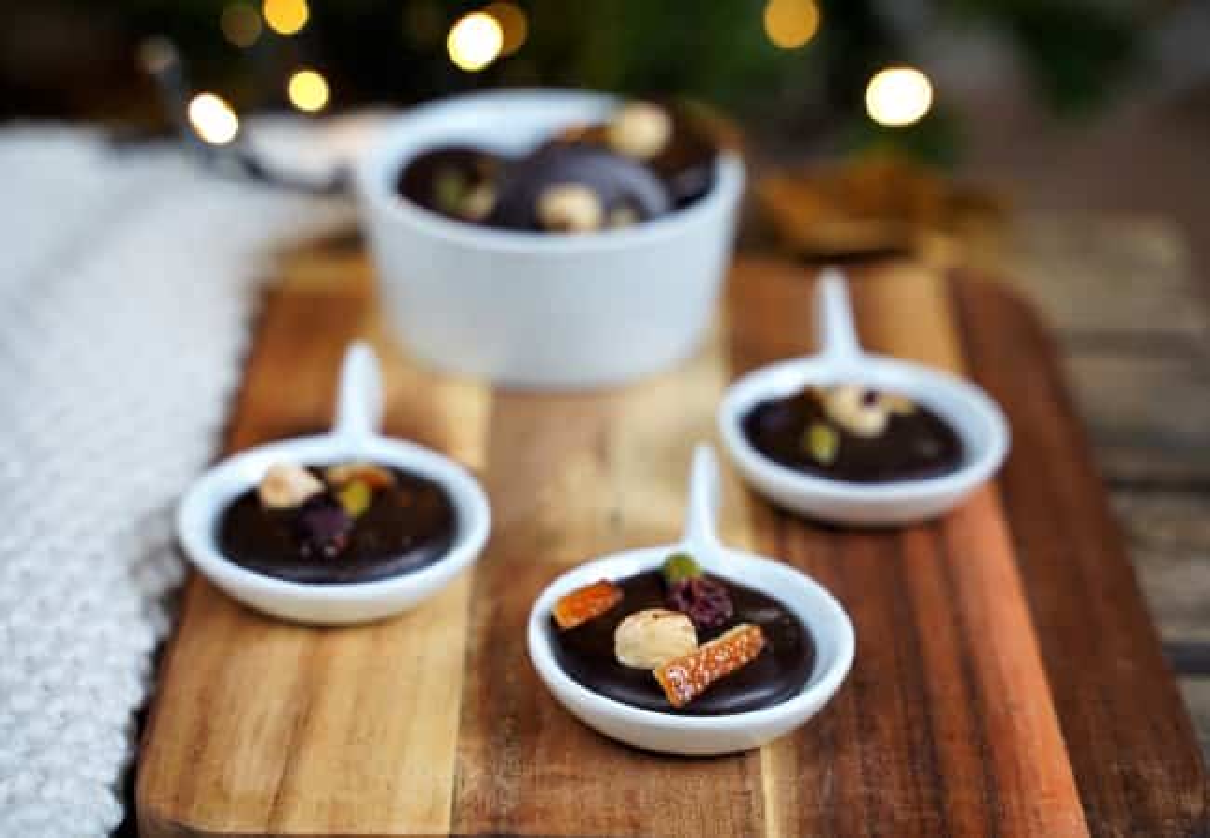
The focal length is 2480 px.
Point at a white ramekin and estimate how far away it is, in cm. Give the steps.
Position in the image: (538, 272)
Opposite edges: (360, 202), (710, 313)
Apparent size = sqrt((710 - 360)**2 + (313 - 202)**2) = 367 px
True size ~ 7.8 cm
Distance from the camera = focal length * true size / apparent size = 2480 * 7.8 / 367 = 52.7 cm
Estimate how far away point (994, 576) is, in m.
0.477
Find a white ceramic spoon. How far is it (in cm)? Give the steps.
Position in the image: (728, 568)
Opposite edges: (531, 658), (847, 621)
Apparent size = sqrt((847 - 531)**2 + (658 - 621)**2) = 318 px
True size ~ 5.5 cm
Distance from the camera = focal length * true size / apparent size = 2480 * 5.5 / 318 = 42.9 cm
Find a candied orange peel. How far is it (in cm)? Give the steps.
Position in the image: (710, 663)
Opposite edges: (663, 689), (762, 632)
Apparent size = sqrt((762 - 663)**2 + (689 - 632)**2) = 114 px
True size ~ 1.9 cm
Distance from the camera = focal length * true size / apparent size = 2480 * 1.9 / 114 = 41.3 cm
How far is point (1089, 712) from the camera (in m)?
0.443
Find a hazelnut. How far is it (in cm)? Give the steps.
Position in the image: (654, 637)
Opposite edges: (615, 645), (695, 630)
Apparent size = sqrt((695 - 615)**2 + (645 - 630)**2) = 81 px
True size ~ 1.4 cm
Distance from the camera = focal length * true size / apparent size = 2480 * 1.4 / 81 = 42.9 cm
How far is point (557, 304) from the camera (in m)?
0.522
